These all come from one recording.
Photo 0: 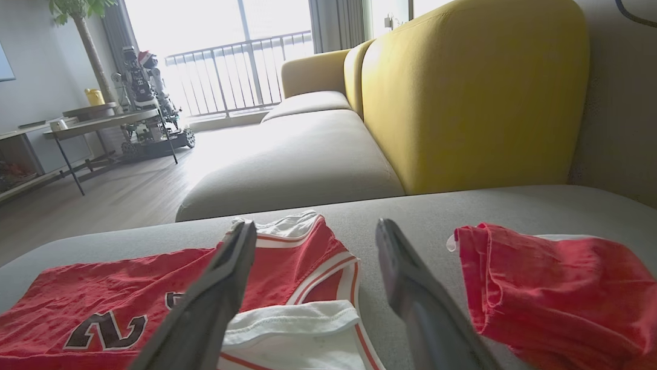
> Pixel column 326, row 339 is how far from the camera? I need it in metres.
~0.250 m
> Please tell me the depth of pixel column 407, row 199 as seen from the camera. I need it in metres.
~0.495 m
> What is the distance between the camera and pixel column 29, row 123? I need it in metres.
~2.237 m
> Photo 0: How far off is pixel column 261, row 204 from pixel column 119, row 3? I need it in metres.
~3.781 m
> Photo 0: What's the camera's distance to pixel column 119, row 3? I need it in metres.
~3.050 m
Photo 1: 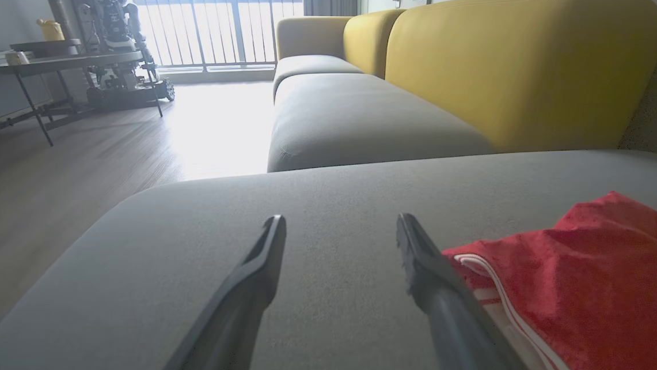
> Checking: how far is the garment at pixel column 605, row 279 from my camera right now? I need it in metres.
~0.208 m
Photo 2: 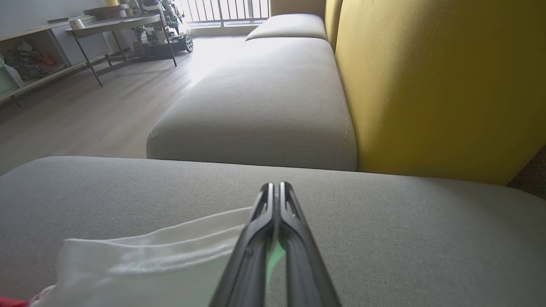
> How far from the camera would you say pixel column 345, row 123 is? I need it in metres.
~0.551 m
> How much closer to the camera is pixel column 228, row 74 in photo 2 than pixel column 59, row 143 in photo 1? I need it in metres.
0.870 m
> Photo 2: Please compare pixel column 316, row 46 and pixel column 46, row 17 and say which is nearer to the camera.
pixel column 316, row 46
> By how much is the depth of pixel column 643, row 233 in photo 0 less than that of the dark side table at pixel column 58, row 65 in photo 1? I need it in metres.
1.219 m
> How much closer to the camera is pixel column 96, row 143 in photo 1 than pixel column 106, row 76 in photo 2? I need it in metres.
0.392 m
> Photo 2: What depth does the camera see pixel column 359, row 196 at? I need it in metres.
~0.322 m
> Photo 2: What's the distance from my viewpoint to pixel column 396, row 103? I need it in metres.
~0.381 m
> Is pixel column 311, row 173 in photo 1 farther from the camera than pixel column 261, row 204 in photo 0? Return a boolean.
false
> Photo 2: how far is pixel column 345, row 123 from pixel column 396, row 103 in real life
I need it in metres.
~0.174 m
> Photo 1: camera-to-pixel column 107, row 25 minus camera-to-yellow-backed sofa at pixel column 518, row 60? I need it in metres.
~1.427 m
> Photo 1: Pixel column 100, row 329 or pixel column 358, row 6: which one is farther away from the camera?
pixel column 358, row 6
